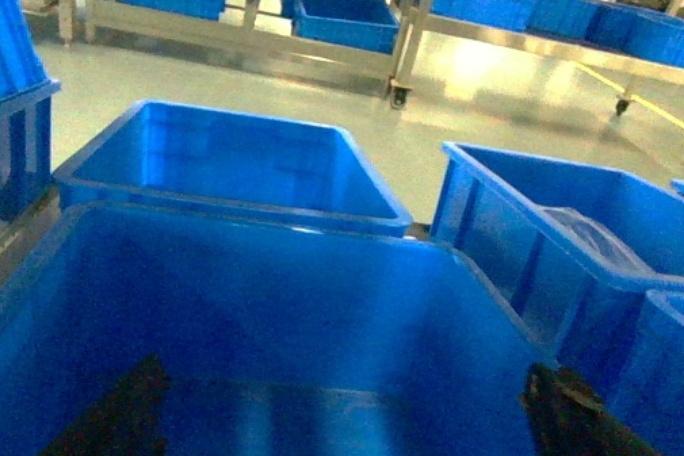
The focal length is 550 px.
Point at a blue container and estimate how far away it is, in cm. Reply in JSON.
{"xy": [167, 154], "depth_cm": 85.2}
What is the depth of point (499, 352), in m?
0.37
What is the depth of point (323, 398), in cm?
50.4
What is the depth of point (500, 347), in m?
0.37
